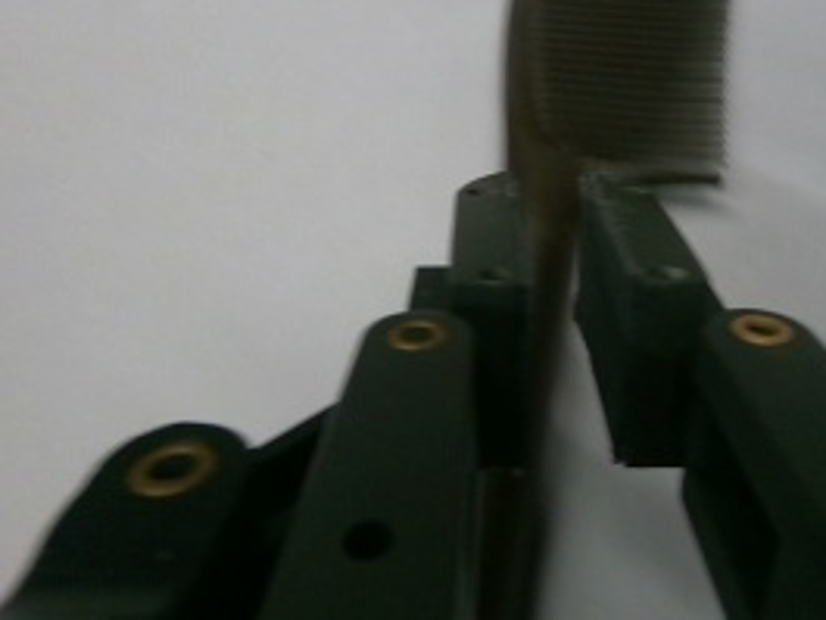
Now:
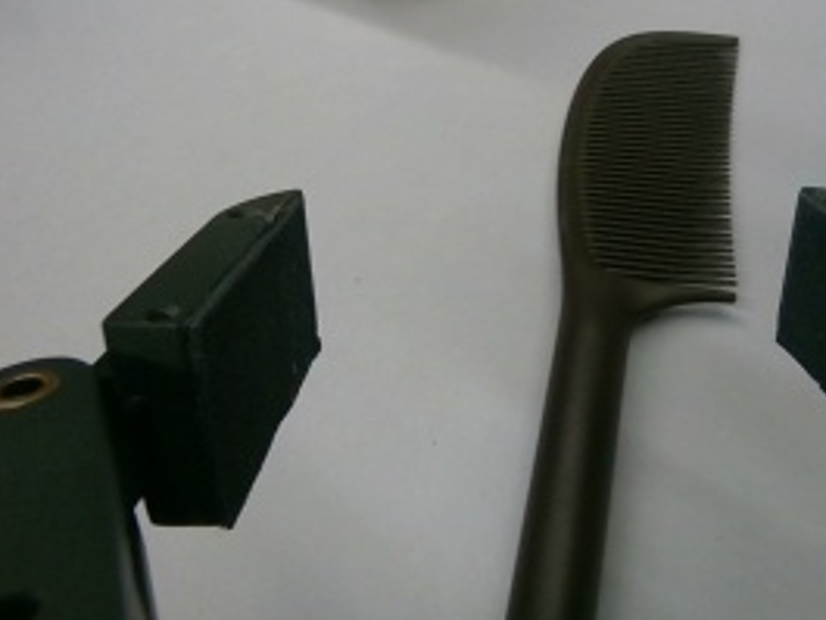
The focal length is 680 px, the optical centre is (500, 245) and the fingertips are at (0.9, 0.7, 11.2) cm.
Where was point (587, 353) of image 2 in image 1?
[530, 251]
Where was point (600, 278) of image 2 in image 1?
[549, 158]
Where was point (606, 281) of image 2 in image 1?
[556, 162]
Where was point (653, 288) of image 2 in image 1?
[615, 165]
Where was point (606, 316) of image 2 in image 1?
[553, 205]
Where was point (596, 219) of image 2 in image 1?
[553, 73]
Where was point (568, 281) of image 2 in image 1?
[513, 161]
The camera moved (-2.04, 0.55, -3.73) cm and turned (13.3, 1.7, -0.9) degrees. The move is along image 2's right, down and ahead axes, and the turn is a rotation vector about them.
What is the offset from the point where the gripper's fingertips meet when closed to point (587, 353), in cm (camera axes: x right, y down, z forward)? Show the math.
In image 1: (530, 251)
Lens distortion: small
With the camera's turn undone = (530, 251) rotated by (-13.3, -1.7, 0.9) degrees = (509, 412)
Shift in x = 509 - 587 = -78 px
Pixels from centre = 509 - 500 = 9 px
Depth = (focal length * move right - pixels from centre * move ahead) / shift = (680 * (-2.04) - 9 * (-3.73)) / (-78) = (-1387.2 - (-33.57)) / (-78) = -1353.63 / (-78) = 17.4 cm
Right of the camera = (x - centre x) * depth / focal length = (587 - 500) * 17.4 / 680 = 2.2 cm
Down from the camera = (y - centre y) * depth / focal length = (353 - 245) * 17.4 / 680 = 2.8 cm
From the fingertips = (right, down, depth) - fingertips = (2.2, 2.8, 17.4) - (0.9, 0.7, 11.2) = (1.3, 2.1, 6.2) cm
Between the fingers? no
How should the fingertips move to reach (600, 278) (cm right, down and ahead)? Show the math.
In image 1: (549, 158)
Lens distortion: small
With the camera's turn undone = (549, 158) rotated by (-13.3, -1.7, 0.9) degrees = (529, 317)
Shift in x = 529 - 600 = -71 px
Pixels from centre = 529 - 500 = 29 px
Depth = (focal length * move right - pixels from centre * move ahead) / shift = (680 * (-2.04) - 29 * (-3.73)) / (-71) = (-1387.2 - (-108.17)) / (-71) = -1279.03 / (-71) = 18.0 cm
Right of the camera = (x - centre x) * depth / focal length = (600 - 500) * 18.0 / 680 = 2.6 cm
Down from the camera = (y - centre y) * depth / focal length = (278 - 245) * 18.0 / 680 = 0.9 cm
From the fingertips = (right, down, depth) - fingertips = (2.6, 0.9, 18.0) - (0.9, 0.7, 11.2) = (1.7, 0.2, 6.8) cm
Between the fingers? no
